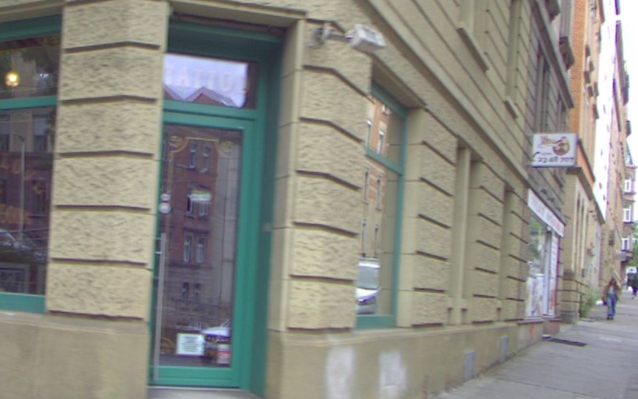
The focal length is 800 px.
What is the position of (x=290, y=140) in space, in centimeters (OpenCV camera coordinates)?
(-23, -42, 622)

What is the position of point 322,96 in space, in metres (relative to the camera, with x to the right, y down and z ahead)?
(0.01, -0.74, 6.25)

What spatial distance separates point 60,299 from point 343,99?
2633 mm

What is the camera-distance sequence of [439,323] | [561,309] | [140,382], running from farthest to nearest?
1. [561,309]
2. [439,323]
3. [140,382]

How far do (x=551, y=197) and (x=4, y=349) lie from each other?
57.9 ft

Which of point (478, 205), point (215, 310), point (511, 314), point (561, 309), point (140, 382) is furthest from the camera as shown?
point (561, 309)

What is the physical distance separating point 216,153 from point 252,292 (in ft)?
14.4

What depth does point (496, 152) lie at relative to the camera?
13.3 metres

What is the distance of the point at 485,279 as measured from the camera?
12.8m

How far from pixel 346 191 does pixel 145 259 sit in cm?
180

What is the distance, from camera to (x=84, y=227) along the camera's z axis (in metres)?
5.64

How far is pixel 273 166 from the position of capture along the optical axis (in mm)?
6570

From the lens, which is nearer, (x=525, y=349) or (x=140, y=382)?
(x=140, y=382)

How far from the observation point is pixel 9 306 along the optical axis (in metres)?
6.03

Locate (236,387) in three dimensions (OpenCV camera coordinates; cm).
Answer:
(-67, 147, 647)

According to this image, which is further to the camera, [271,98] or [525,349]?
[525,349]

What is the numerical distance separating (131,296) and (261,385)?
1.45m

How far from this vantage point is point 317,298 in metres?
6.12

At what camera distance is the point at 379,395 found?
7.47 metres

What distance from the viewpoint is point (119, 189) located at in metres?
5.60

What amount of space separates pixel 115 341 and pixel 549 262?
18.7 metres

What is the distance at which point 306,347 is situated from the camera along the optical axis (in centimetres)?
603

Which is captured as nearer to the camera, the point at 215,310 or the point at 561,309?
the point at 215,310
